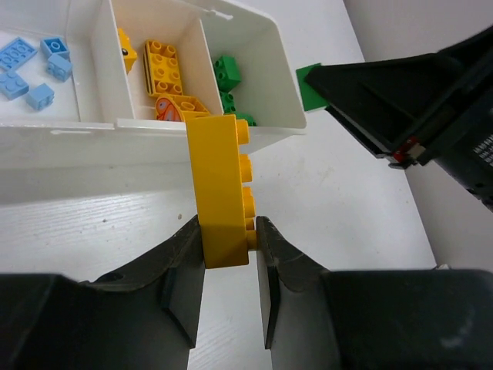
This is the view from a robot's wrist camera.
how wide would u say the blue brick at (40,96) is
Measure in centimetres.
Just about 2.1 centimeters.
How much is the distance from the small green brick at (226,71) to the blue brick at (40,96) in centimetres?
18.9 centimeters
